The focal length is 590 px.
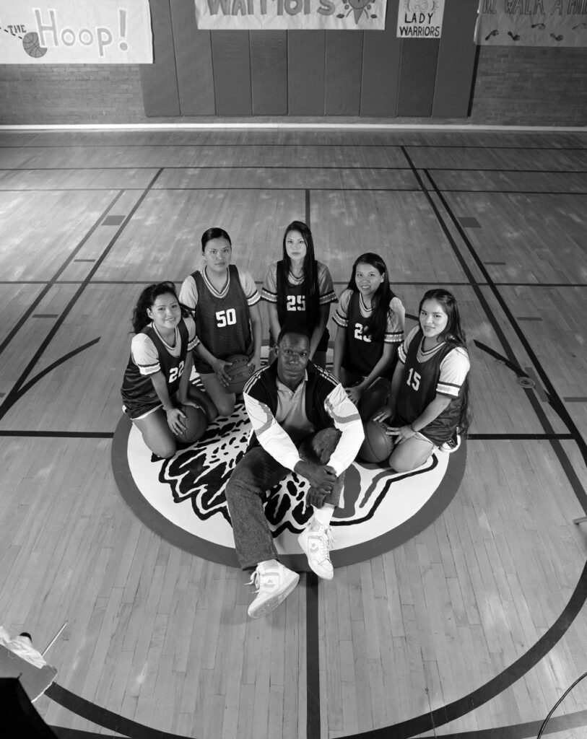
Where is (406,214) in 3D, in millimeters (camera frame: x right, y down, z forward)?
(1350, -1857, 7074)

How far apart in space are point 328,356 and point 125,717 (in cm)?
266

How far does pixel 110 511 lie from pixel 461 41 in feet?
31.6

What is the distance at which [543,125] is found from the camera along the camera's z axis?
1031 cm

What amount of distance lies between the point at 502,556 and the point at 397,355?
4.09 ft

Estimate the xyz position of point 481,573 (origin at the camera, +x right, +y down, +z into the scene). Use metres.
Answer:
(0.91, 0.99, 2.85)

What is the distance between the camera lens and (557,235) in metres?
6.56

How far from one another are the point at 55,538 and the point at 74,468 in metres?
0.52

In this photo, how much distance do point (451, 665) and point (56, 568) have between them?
1.88 metres

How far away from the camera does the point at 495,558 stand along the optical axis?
2.93 metres

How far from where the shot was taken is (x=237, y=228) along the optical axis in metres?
6.68

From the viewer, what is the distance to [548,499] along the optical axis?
3246mm

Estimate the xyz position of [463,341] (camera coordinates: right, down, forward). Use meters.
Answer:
(0.88, -0.14, 3.04)

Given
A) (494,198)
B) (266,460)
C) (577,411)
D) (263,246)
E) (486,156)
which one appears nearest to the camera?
(266,460)

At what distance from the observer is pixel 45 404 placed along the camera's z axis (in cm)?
399

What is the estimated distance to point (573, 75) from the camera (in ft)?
32.8

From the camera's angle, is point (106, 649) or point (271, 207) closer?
point (106, 649)

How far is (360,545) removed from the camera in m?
2.95

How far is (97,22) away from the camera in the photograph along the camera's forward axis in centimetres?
957

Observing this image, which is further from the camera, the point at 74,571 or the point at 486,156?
the point at 486,156

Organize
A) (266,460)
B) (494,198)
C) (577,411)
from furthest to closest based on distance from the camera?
(494,198)
(577,411)
(266,460)

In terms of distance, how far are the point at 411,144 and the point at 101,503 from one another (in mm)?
8301

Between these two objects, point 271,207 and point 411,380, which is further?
point 271,207
